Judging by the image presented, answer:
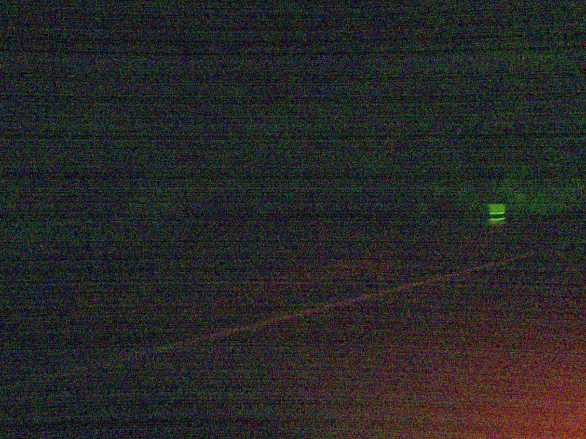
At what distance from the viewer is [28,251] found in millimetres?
6639

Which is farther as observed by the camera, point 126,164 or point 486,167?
point 486,167

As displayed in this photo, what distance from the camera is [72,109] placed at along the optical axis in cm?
698

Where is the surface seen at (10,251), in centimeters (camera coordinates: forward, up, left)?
(579, -40, 360)

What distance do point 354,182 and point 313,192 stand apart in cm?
131

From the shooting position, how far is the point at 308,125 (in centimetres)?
1365

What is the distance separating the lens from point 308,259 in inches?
327

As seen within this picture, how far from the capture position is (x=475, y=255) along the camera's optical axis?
10.9 m

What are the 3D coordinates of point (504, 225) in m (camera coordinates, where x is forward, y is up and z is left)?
(15.53, -0.16, -6.41)

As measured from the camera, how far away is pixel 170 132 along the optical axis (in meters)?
8.89

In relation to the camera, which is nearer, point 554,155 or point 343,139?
point 343,139

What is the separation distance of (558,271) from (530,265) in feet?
1.92

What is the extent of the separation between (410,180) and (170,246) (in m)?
9.51

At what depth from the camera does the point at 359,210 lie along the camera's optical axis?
1348 cm

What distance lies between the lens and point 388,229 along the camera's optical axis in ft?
37.3

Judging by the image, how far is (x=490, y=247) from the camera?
11.8 metres

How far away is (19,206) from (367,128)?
39.0 feet

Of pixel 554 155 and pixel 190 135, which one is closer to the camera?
pixel 190 135

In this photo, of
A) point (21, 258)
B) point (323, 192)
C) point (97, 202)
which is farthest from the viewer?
point (323, 192)

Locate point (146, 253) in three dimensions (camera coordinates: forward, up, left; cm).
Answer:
(713, -50, 223)

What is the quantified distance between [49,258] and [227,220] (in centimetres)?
400

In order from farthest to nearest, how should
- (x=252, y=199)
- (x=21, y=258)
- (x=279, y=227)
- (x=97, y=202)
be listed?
1. (x=252, y=199)
2. (x=279, y=227)
3. (x=97, y=202)
4. (x=21, y=258)

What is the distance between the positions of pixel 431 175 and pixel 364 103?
3089 mm
